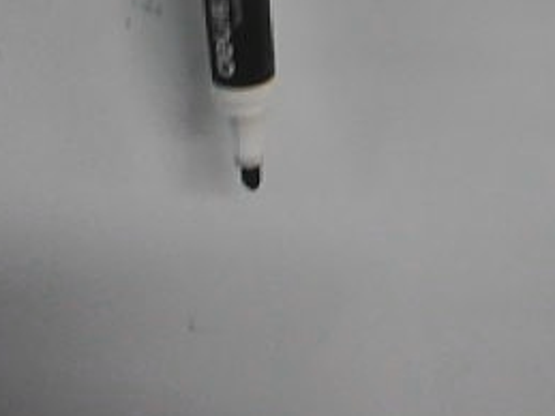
Query: Give the 3D distance separating the spot at pixel x=116, y=397 and the spot at pixel x=22, y=104. A rough figure will do. Spell it out.
Result: Ten centimetres.
Query: Depth reading at the spot at pixel x=459, y=151? A rough figure will do. Spell it out.
Result: Twenty-six centimetres.
Query: The spot at pixel x=189, y=164: more than 50 centimetres from the lens or not? True or false?
Result: False.
Query: What's the depth to the spot at pixel x=502, y=266? A rough figure will do. Spell it out.
Result: Twenty-eight centimetres.
